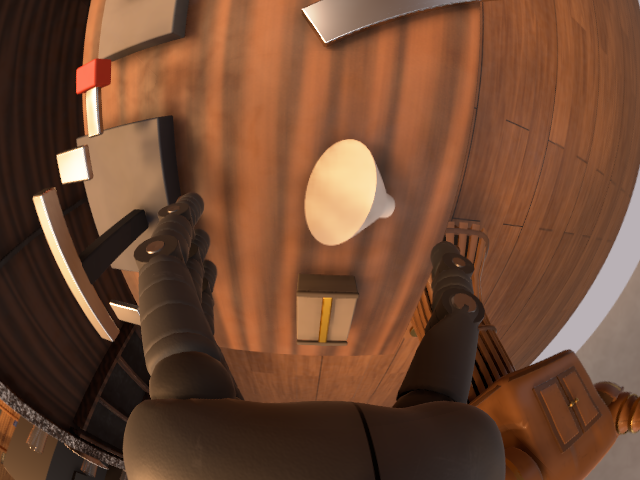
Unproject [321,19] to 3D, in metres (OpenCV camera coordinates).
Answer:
(0.001, -0.159, 0.122)

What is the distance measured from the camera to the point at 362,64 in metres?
0.150

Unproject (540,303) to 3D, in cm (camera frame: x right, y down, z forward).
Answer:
(191.5, 55.1, 141.7)

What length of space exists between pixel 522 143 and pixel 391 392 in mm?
2277

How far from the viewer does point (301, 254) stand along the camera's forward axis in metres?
0.237

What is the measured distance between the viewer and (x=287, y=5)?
12.2 centimetres

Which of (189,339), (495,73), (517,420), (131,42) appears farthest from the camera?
(495,73)

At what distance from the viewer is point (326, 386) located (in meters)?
1.806

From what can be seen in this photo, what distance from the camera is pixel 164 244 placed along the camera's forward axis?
0.070m

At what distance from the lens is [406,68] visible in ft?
0.491

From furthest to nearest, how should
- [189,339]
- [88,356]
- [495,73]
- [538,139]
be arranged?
[538,139]
[495,73]
[88,356]
[189,339]

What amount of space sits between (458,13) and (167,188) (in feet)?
0.978

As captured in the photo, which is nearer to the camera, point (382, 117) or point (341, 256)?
point (382, 117)

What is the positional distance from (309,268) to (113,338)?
199 mm

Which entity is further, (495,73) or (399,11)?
(495,73)

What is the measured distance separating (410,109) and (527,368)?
0.556 metres

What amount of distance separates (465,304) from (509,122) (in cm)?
119.2

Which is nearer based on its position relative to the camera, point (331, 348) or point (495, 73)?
point (331, 348)

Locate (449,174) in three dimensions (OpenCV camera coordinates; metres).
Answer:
(0.120, -0.061, 0.195)

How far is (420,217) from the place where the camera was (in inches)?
8.57

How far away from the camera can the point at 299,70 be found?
0.152 meters

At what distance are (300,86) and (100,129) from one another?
15.7 cm

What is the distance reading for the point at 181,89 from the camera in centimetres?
15.2
